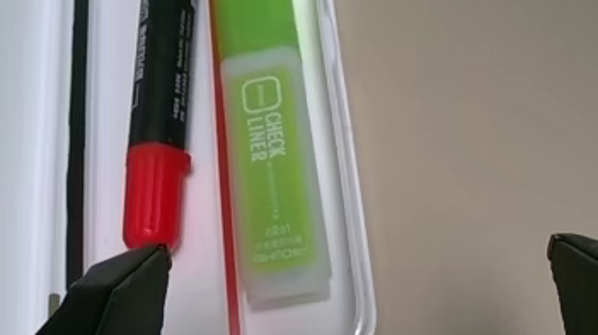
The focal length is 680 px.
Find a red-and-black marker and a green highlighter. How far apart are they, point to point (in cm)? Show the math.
Red-and-black marker: at (157, 162), depth ~ 20.2 cm
Green highlighter: at (281, 247), depth ~ 18.5 cm
Difference in the image plane ~ 4.6 cm
Depth difference = 20.2 - 18.5 = 1.7 cm
Distance = sqrt(difference in the image plane**2 + depth difference**2) = sqrt(4.6**2 + 1.7**2) = 4.9 cm
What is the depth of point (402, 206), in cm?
19.6
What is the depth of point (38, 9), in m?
0.226
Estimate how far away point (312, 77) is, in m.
0.214
